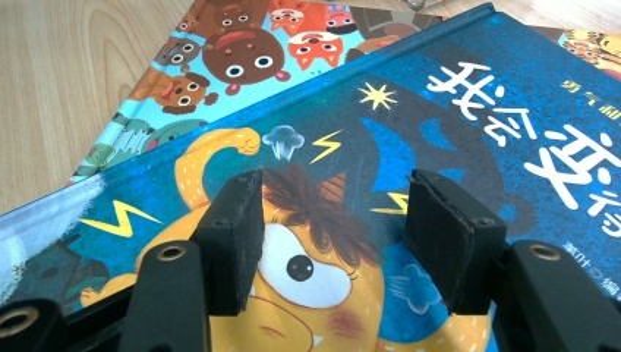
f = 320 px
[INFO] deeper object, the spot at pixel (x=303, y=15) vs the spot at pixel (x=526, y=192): the spot at pixel (x=303, y=15)
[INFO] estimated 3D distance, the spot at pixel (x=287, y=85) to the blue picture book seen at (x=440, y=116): 7.2 centimeters
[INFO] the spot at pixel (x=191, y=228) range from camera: 11.0 centimeters
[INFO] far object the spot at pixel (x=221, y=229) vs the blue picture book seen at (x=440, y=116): the blue picture book seen at (x=440, y=116)
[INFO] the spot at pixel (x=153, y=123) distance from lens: 14.5 centimeters
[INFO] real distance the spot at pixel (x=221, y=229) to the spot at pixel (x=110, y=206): 7.2 centimeters
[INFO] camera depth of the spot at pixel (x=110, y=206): 11.5 centimeters
